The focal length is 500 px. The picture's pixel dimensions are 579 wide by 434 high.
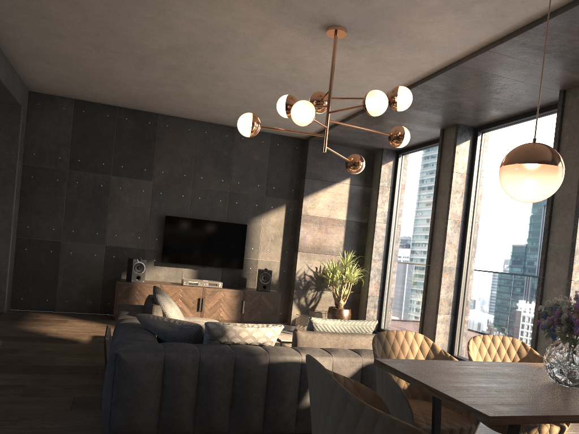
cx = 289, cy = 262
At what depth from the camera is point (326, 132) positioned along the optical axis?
409 cm

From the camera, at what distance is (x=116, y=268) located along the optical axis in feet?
24.2

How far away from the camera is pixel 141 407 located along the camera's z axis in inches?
110

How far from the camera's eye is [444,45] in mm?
4174

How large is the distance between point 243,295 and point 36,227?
307 cm

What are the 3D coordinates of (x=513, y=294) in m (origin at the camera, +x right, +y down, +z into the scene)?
(2.49, 0.35, 5.54)

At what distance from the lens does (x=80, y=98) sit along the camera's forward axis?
23.0 feet

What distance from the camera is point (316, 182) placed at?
26.6 feet

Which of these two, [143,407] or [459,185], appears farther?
[459,185]

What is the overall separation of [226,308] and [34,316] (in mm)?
2579

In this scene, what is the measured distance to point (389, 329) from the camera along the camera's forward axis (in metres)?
7.99

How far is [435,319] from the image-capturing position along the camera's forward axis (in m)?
6.42

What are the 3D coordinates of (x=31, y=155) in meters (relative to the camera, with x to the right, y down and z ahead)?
(-3.60, -1.49, 6.96)

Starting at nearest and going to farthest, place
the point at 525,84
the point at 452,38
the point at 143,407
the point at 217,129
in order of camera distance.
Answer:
the point at 143,407
the point at 452,38
the point at 525,84
the point at 217,129

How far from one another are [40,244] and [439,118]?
18.5 ft

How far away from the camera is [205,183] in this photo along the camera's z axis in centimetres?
773

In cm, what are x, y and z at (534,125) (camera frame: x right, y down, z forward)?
(268, -151, 547)

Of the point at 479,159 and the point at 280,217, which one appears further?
the point at 280,217

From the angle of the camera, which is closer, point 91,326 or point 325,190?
point 91,326

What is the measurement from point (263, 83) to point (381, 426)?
15.6 ft

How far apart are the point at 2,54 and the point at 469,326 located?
620 centimetres

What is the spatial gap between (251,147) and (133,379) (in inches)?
225

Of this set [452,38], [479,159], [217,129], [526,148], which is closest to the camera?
[526,148]
